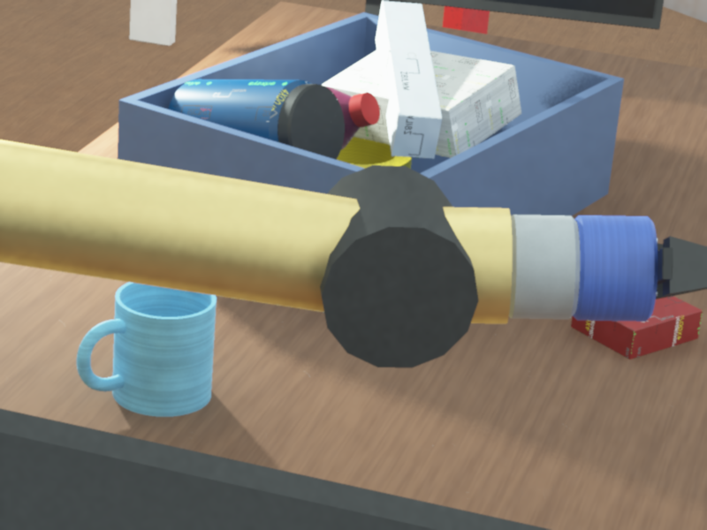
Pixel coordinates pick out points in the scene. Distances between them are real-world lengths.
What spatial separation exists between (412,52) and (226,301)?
347mm

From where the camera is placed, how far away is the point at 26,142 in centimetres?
396.2

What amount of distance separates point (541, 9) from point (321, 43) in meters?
0.282

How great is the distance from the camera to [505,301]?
1.137 metres

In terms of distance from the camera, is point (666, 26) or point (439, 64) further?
point (666, 26)

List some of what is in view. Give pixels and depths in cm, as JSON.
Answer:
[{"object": "box", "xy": [408, 80], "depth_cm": 176.7}]

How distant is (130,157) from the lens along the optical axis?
1.696 meters

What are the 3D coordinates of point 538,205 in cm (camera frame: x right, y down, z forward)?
(17.1, -5.5, 176.8)

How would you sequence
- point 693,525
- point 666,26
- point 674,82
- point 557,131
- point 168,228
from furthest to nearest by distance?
point 666,26, point 674,82, point 557,131, point 693,525, point 168,228

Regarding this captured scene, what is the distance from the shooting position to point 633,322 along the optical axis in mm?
1560

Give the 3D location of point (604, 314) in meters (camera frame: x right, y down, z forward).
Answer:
(0.151, 0.029, 1.149)

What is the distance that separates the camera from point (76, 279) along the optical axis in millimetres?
1618

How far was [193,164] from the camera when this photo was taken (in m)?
1.659

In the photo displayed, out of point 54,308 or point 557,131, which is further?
point 557,131

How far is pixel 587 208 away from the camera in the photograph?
1.864 meters

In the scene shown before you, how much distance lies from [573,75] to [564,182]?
0.129 metres

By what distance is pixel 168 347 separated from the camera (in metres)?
1.386

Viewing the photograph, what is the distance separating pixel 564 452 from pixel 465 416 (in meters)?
0.084
